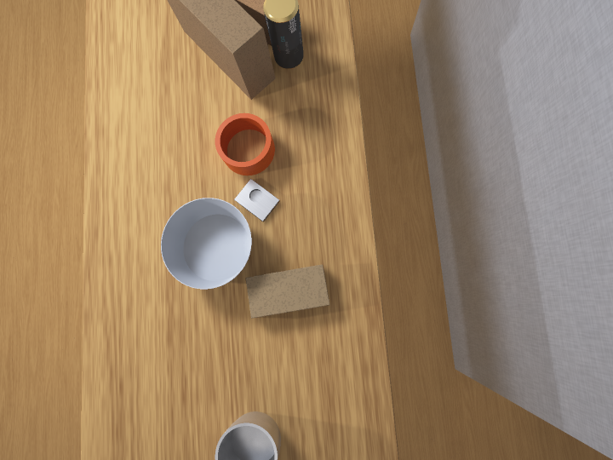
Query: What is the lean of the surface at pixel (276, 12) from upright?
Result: about 89 degrees
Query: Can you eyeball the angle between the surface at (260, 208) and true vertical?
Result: about 90 degrees
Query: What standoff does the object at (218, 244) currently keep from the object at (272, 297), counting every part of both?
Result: about 0.5 inches
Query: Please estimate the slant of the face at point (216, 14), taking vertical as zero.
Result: about 90 degrees
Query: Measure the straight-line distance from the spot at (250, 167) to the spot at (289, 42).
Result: about 8.2 inches
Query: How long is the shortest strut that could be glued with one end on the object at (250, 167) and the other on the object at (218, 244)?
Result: about 2.5 inches
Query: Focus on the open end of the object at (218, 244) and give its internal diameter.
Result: about 5.5 inches
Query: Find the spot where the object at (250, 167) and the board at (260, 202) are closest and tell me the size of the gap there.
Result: about 0.3 inches
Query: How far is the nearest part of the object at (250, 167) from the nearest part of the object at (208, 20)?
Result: about 1.8 inches
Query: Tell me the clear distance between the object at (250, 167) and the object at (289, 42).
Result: about 4.6 inches
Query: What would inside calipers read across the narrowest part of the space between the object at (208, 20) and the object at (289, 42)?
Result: about 0.8 inches
